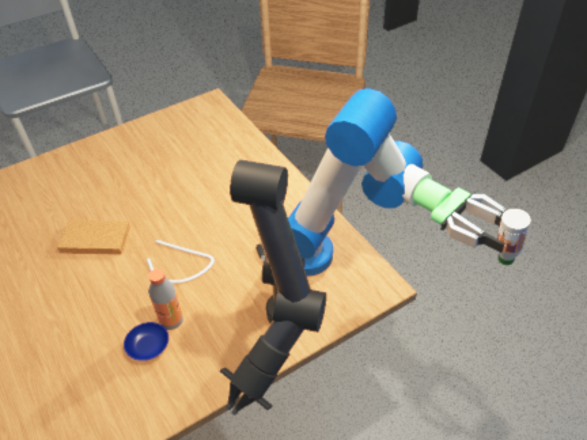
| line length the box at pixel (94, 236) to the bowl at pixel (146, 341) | 32.2 cm |
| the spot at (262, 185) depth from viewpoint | 85.6 cm |
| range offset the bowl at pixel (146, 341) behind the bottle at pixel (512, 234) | 22.8 cm |
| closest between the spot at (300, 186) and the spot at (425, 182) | The spot at (425, 182) |
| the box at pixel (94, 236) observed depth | 141.5 cm |
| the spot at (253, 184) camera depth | 85.9 cm |
